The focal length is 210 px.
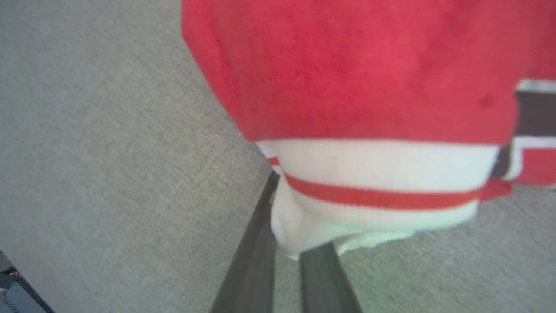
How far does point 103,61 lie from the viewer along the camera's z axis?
10.7 cm

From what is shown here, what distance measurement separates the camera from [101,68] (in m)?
0.107

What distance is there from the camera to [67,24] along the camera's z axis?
0.113 m
